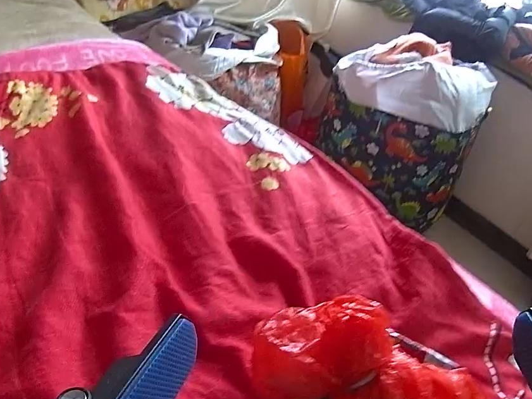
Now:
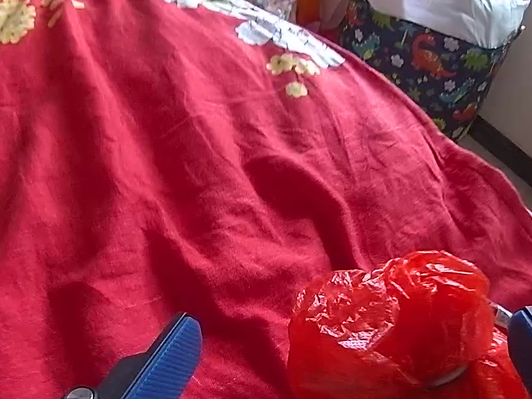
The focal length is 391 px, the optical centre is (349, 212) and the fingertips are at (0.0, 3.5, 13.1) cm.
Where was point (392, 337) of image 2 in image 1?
[319, 349]
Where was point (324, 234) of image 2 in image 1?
[286, 293]
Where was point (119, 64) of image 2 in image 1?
[129, 156]
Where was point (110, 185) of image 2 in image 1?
[131, 249]
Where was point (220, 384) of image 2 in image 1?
[205, 389]
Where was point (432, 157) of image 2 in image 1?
[379, 236]
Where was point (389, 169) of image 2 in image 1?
[340, 246]
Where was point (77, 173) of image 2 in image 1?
[103, 239]
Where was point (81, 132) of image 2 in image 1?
[105, 209]
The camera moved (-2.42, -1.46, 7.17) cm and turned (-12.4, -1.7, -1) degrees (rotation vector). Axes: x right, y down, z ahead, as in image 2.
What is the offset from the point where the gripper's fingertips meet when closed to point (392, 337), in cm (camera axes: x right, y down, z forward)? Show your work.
Match in image 1: (319, 349)
Lens distortion: small
Corrected for the turn = (319, 349) rotated by (12.4, 1.7, 1) degrees = (330, 259)
Shift in y = 259 − 337 = -78 px
Pixels from centre = 259 − 212 = 47 px
Depth = (focal length × move down − pixels from centre × move ahead) ÷ shift = (391 × (-1.46) − 47 × 7.17) ÷ (-78) = (-570.86 − 336.99) ÷ (-78) = -907.85 ÷ (-78) = 11.6 cm
Right of the camera ≈ 1.3 cm
Down from the camera ≈ 3.9 cm
Offset = (right, down, depth) − fingertips = (1.3, 3.9, 11.6) − (0.0, 3.5, 13.1) = (1.3, 0.4, -1.5) cm
Between the fingers? yes
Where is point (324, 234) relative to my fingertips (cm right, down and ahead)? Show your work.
Match in image 1: (286, 293)
Lens distortion: too large to triangulate
Depth by eye ≈ 21.4 cm
Right of the camera = (x − centre x) × depth ÷ focal length = (324 − 349) × 21.4 ÷ 391 = -1.4 cm
Down from the camera = (y − centre y) × depth ÷ focal length = (234 − 212) × 21.4 ÷ 391 = 1.2 cm
Offset = (right, down, depth) − fingertips = (-1.4, 1.2, 21.4) − (0.0, 3.5, 13.1) = (-1.4, -2.3, 8.3) cm
Between the fingers? no
